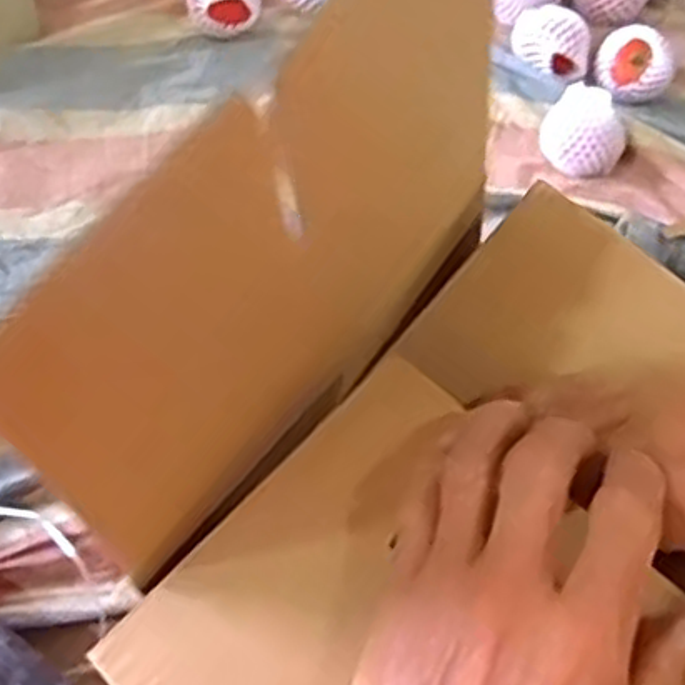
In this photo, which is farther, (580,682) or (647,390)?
(647,390)

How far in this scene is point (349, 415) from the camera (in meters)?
0.417

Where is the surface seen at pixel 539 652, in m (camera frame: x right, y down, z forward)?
(0.061, 0.096, 0.324)

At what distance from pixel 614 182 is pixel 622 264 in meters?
0.598

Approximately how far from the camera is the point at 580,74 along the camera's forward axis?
1039 mm

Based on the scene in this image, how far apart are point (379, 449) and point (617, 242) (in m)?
0.142

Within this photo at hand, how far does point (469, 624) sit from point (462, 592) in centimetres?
1.2

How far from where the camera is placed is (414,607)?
352 millimetres

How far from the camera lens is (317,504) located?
0.396m

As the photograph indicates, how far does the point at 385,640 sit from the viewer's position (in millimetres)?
347

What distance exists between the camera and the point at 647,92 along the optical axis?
1036 mm

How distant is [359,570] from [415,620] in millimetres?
31

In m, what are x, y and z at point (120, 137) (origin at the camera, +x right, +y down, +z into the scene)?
(-0.235, -0.218, 1.007)

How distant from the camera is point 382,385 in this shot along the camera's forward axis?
41.7 cm

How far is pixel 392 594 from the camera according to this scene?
0.359m

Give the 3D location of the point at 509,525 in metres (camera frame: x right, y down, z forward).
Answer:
(0.057, 0.063, 0.356)

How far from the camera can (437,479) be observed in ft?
1.254

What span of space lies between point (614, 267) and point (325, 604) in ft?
0.634

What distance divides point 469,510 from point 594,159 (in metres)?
0.703
